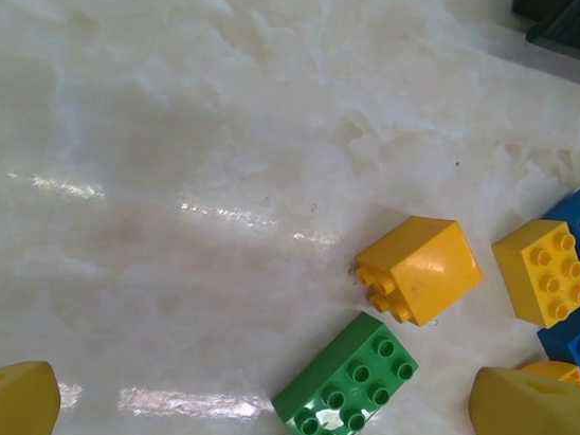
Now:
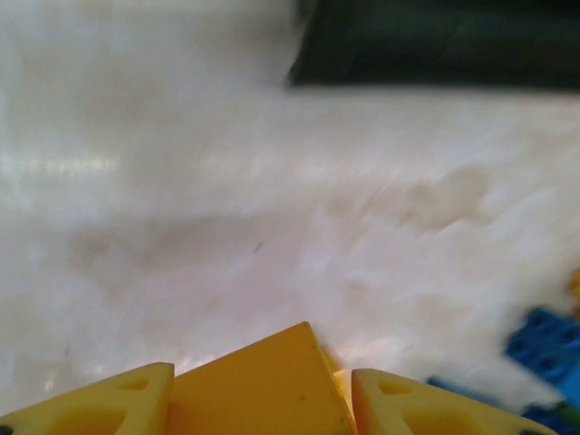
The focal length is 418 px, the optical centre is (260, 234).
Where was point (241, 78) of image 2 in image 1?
[472, 39]
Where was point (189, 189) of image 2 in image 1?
[424, 107]
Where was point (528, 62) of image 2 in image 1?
out of view
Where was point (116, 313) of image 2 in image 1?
[355, 187]
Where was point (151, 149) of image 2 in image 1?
[408, 70]
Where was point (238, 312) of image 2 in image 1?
[433, 213]
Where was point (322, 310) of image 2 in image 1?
[487, 229]
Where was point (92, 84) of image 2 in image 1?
[384, 14]
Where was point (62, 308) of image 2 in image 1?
[321, 171]
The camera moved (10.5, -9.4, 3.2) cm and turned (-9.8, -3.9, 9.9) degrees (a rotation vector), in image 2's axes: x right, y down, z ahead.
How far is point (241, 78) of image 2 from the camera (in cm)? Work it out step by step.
In image 1: (472, 39)
Lens distortion: small
With the camera's turn undone = (472, 39) rotated by (9.8, 3.9, -9.9) degrees = (486, -110)
Parallax in x = 486 − 241 = 245 px
Pixels from centre = 486 − 260 = 226 px
Depth = (focal length × move right − pixels from centre × move ahead) ÷ parallax = (418 × 10.5 − 226 × 3.2) ÷ 245 = (4389 − 723.2) ÷ 245 = 3665.8 ÷ 245 = 15.0 cm
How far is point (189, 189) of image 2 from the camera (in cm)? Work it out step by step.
In image 1: (424, 107)
Lens distortion: small
With the camera's turn undone = (424, 107) rotated by (9.8, 3.9, -9.9) degrees = (438, -14)
Parallax in x = 438 − 189 = 249 px
Pixels from centre = 438 − 260 = 178 px
Depth = (focal length × move right − pixels from centre × move ahead) ÷ parallax = (418 × 10.5 − 178 × 3.2) ÷ 249 = (4389 − 569.6) ÷ 249 = 3819.4 ÷ 249 = 15.3 cm
